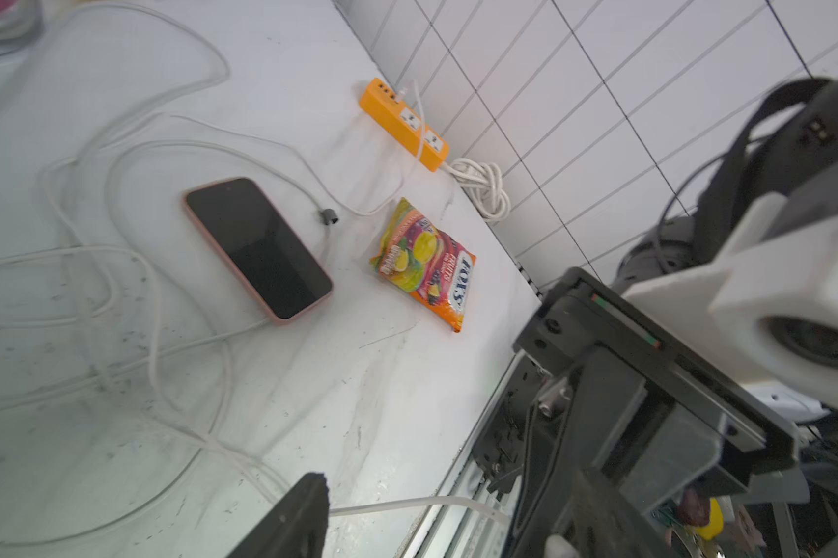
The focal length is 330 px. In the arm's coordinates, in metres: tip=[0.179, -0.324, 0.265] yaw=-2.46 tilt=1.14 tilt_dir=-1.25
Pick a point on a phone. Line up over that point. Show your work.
Phone: pixel (258, 255)
Where the gripper would land: (247, 499)
Offset right in the image ≈ -0.047 m, ignoring height (the point only appears right of the landing spot because of the viewpoint)
Offset up in the image ≈ 0.195 m
Image right, in the arm's axes = (cos(yaw), sin(yaw)) = (cos(-2.46), sin(-2.46)) = (-0.777, -0.630)
Image up, in the arm's axes = (-sin(yaw), cos(yaw)) = (0.630, -0.777)
Move = offset right × image right + offset up × image up = -0.047 × (-0.777, -0.630) + 0.195 × (0.630, -0.777) = (0.159, -0.122) m
Goal = tip + move = (0.179, -0.324) + (0.159, -0.122) = (0.338, -0.446) m
Distance to move = √(0.159² + (-0.122)²) = 0.200 m
Already lined up (within 0.02 m)? 0.200 ≥ 0.02, so no
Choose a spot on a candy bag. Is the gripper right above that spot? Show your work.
Candy bag: pixel (424, 265)
Where the gripper would land: (247, 499)
Offset right in the image ≈ 0.139 m
Offset up in the image ≈ 0.253 m
Image right, in the arm's axes = (cos(yaw), sin(yaw)) = (cos(-2.46), sin(-2.46)) = (-0.777, -0.630)
Image up, in the arm's axes = (-sin(yaw), cos(yaw)) = (0.630, -0.777)
Move = offset right × image right + offset up × image up = 0.139 × (-0.777, -0.630) + 0.253 × (0.630, -0.777) = (0.051, -0.284) m
Goal = tip + move = (0.179, -0.324) + (0.051, -0.284) = (0.230, -0.608) m
Distance to move = √(0.051² + (-0.284)²) = 0.289 m
Lined up (within 0.02 m)? 0.289 ≥ 0.02, so no
